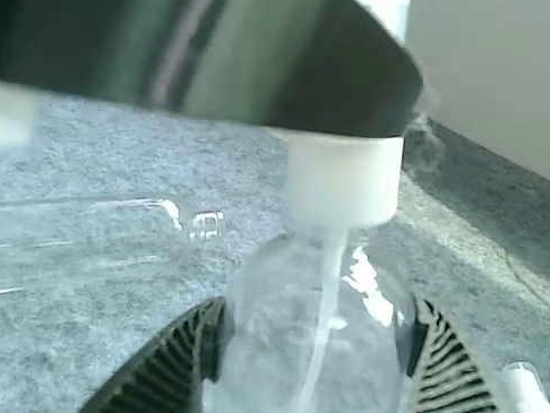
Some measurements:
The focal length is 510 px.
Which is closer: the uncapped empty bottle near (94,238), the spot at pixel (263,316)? The spot at pixel (263,316).
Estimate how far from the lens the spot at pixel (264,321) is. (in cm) 10.2 cm.
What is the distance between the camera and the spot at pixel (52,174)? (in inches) 12.4 in.
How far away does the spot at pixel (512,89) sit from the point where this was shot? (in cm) 41.9 cm.
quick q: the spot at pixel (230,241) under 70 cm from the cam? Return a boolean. True
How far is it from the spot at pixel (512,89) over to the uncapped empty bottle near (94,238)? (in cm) 34.5 cm.
